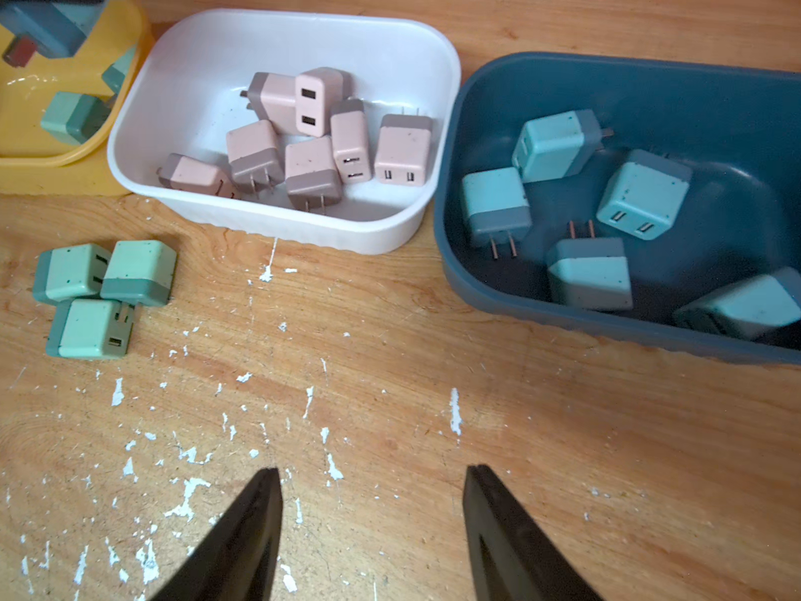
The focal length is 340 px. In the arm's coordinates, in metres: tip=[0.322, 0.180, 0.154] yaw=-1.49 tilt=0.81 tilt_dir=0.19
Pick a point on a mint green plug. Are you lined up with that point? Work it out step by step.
Mint green plug: pixel (76, 113)
Spot straight below the gripper: (395, 449)
Offset right in the picture ≈ -0.291 m
Offset up in the picture ≈ 0.262 m
Picture right, in the arm's axes = (cos(yaw), sin(yaw)) = (cos(-1.49), sin(-1.49)) = (0.081, -0.997)
Picture up, in the arm's axes = (-sin(yaw), cos(yaw)) = (0.997, 0.081)
Move = offset right × picture right + offset up × picture up = -0.291 × (0.081, -0.997) + 0.262 × (0.997, 0.081) = (0.238, 0.311) m
New position = tip + move = (0.322, 0.180) + (0.238, 0.311) = (0.560, 0.491) m
Length of the move = √(0.238² + 0.311²) = 0.392 m
Lined up (within 0.02 m)? 0.392 ≥ 0.02, so no
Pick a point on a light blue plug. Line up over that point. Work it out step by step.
Light blue plug: pixel (557, 144)
Spot straight below the gripper: (395, 449)
Offset right in the picture ≈ 0.113 m
Offset up in the picture ≈ 0.181 m
Picture right, in the arm's axes = (cos(yaw), sin(yaw)) = (cos(-1.49), sin(-1.49)) = (0.081, -0.997)
Picture up, in the arm's axes = (-sin(yaw), cos(yaw)) = (0.997, 0.081)
Move = offset right × picture right + offset up × picture up = 0.113 × (0.081, -0.997) + 0.181 × (0.997, 0.081) = (0.190, -0.098) m
New position = tip + move = (0.322, 0.180) + (0.190, -0.098) = (0.512, 0.082) m
Length of the move = √(0.190² + (-0.098)²) = 0.214 m
Lined up to begin with (within 0.02 m)? 0.214 ≥ 0.02, so no
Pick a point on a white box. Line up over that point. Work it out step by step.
White box: pixel (183, 107)
Spot straight below the gripper: (395, 449)
Offset right in the picture ≈ -0.185 m
Offset up in the picture ≈ 0.260 m
Picture right, in the arm's axes = (cos(yaw), sin(yaw)) = (cos(-1.49), sin(-1.49)) = (0.081, -0.997)
Picture up, in the arm's axes = (-sin(yaw), cos(yaw)) = (0.997, 0.081)
Move = offset right × picture right + offset up × picture up = -0.185 × (0.081, -0.997) + 0.260 × (0.997, 0.081) = (0.244, 0.206) m
New position = tip + move = (0.322, 0.180) + (0.244, 0.206) = (0.566, 0.386) m
Length of the move = √(0.244² + 0.206²) = 0.319 m
Lined up to begin with (within 0.02 m)? 0.319 ≥ 0.02, so no
